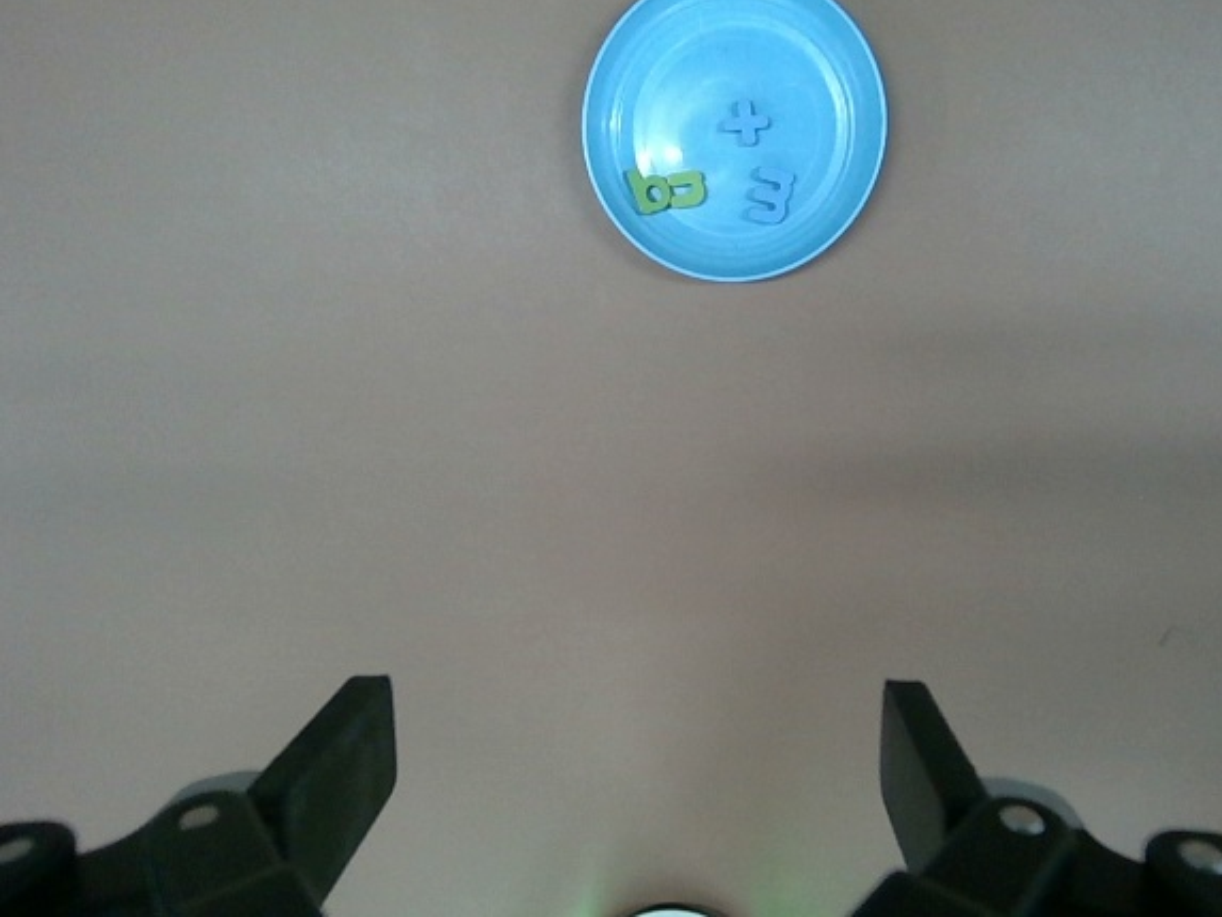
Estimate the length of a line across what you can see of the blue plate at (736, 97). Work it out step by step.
Actual size ≈ 19.9 cm
Opposite edges: (583, 122), (886, 122)
Apparent size = 886 - 583 = 303 px
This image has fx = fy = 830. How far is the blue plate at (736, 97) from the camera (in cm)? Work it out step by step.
Distance from the camera = focal length * actual size / apparent size = 830 * 19.9 / 303 = 54.5 cm
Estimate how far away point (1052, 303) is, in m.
0.579
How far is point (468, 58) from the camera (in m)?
0.558
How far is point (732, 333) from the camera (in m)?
0.589
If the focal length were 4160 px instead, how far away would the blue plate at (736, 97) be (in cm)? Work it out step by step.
Distance from the camera = focal length * actual size / apparent size = 4160 * 19.9 / 303 = 273.2 cm
